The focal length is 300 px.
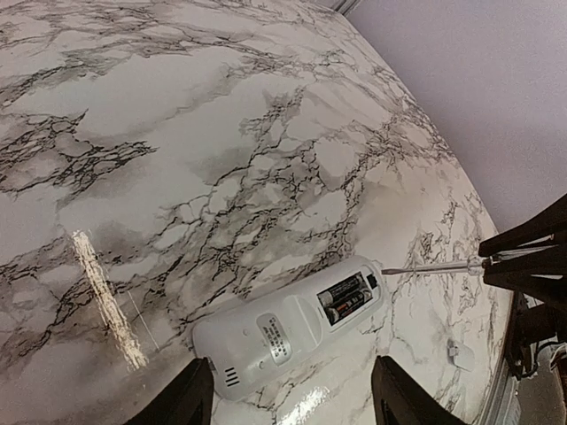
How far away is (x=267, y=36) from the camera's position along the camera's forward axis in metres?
0.331

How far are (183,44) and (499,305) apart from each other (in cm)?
54.2

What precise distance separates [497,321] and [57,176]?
52.1cm

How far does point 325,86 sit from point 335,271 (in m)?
0.248

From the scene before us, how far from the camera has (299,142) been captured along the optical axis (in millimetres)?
262

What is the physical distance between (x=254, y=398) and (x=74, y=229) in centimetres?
13.3

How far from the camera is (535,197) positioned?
47.1 centimetres

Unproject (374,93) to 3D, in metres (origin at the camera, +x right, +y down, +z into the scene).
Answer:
(0.133, -0.195, 0.427)

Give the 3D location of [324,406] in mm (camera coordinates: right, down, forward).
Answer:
(22, 118, 162)

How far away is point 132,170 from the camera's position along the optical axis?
16.3cm

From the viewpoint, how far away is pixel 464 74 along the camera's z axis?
0.502 metres

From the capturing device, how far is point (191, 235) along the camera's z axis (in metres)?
0.168

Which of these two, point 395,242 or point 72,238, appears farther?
point 395,242

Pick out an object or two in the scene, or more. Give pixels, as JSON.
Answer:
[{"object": "thin pale stick", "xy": [430, 267]}]

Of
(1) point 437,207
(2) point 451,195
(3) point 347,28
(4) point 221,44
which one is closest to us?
(4) point 221,44

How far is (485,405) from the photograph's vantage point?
25.5cm

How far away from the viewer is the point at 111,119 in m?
0.167
